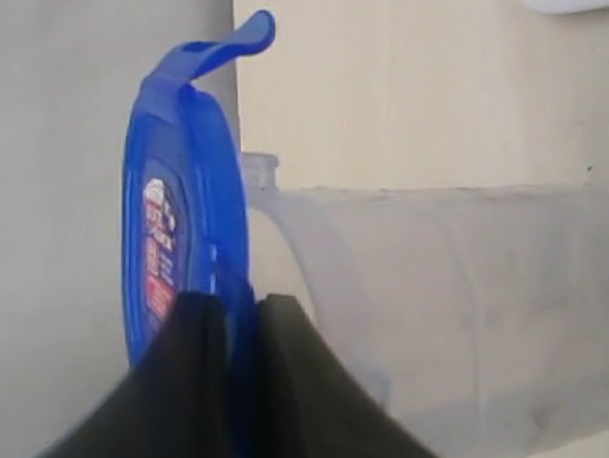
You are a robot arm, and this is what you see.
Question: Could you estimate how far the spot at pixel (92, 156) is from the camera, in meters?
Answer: 0.477

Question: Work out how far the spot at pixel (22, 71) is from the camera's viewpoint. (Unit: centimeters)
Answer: 45.4

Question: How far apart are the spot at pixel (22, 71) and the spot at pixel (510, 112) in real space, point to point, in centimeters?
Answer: 29.1

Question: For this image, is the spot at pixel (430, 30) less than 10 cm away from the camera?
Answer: no

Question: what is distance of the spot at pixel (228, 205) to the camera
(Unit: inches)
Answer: 4.9

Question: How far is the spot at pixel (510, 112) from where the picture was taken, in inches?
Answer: 12.5

